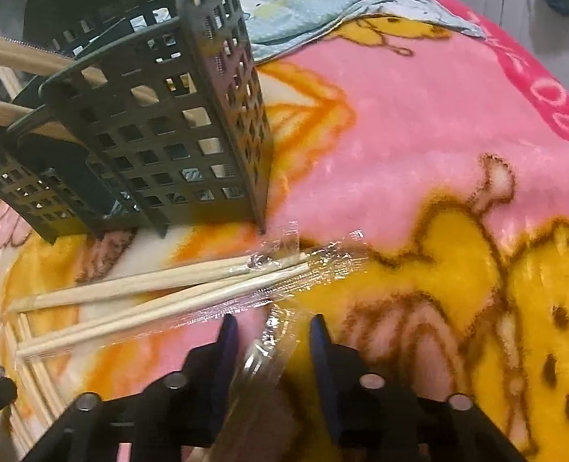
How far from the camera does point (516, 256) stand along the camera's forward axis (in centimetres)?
11.8

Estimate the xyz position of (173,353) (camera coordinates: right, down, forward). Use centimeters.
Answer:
(-5.1, 5.6, 12.3)

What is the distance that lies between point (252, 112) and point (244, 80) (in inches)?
0.64

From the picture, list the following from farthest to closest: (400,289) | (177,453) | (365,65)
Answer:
1. (365,65)
2. (400,289)
3. (177,453)

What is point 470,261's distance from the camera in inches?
4.79

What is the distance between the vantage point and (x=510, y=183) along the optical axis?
12.7 centimetres

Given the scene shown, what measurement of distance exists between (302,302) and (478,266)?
3.38 inches

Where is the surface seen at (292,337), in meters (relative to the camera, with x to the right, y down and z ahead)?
(0.004, 0.044, 0.119)

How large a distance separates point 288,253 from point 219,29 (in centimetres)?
10.0

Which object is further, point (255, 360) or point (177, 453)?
point (255, 360)

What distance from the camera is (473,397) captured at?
0.091 m

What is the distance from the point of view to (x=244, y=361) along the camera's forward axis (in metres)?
0.117

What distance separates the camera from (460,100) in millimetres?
180

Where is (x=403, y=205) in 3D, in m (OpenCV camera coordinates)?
(0.057, -0.013, 0.137)

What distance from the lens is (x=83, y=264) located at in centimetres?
15.9

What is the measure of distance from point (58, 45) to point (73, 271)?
0.146 meters

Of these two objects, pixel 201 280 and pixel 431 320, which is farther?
pixel 201 280

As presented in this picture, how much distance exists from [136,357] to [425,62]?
30.1 centimetres

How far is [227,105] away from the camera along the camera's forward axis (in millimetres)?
98

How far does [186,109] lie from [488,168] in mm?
147

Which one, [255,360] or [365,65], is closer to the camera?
[255,360]

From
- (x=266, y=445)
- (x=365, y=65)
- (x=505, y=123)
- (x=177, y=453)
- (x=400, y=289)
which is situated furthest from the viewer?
(x=365, y=65)

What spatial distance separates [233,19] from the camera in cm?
10.6
